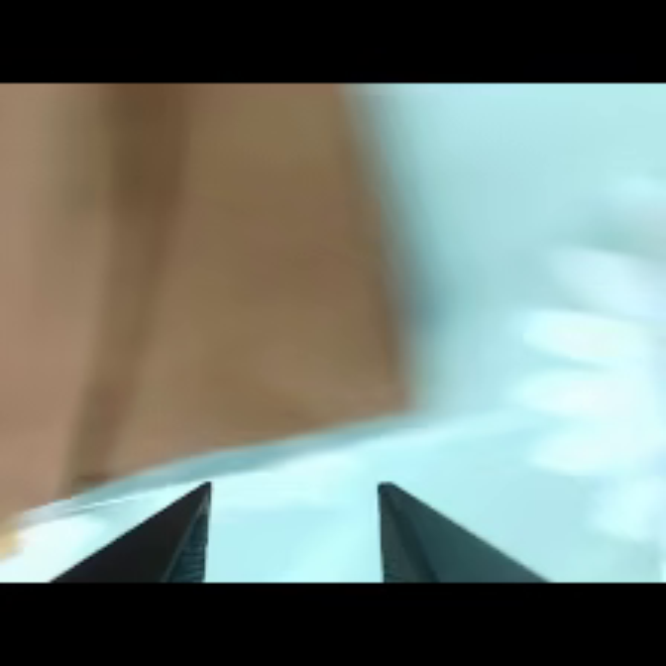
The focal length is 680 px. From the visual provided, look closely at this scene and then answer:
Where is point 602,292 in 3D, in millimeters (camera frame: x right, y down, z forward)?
(95, -24, 208)

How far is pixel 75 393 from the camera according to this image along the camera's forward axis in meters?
0.316

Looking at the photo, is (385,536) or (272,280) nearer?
(385,536)

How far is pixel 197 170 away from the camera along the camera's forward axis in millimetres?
264

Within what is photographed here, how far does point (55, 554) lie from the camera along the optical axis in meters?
0.354

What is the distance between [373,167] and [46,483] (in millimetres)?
224

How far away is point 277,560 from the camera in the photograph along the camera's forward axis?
290 millimetres

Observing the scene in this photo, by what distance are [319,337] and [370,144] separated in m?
0.070

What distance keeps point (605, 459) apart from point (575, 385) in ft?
0.084

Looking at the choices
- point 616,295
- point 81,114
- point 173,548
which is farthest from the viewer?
point 81,114

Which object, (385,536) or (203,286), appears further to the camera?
(203,286)

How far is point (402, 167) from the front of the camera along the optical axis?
227 mm

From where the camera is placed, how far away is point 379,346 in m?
0.245

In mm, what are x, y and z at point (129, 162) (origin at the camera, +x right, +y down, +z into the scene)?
(-65, -84, 277)

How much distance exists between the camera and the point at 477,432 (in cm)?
23.6

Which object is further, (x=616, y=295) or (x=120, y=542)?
(x=616, y=295)

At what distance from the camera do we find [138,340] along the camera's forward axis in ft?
0.968

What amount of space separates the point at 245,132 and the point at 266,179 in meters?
0.019

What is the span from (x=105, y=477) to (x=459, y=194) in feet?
0.676

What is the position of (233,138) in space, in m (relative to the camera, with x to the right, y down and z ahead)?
(-0.021, -0.087, 0.254)

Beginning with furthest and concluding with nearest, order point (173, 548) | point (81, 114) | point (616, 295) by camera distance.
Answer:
point (81, 114) → point (616, 295) → point (173, 548)

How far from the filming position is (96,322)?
0.303 meters

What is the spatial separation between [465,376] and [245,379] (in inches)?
3.46
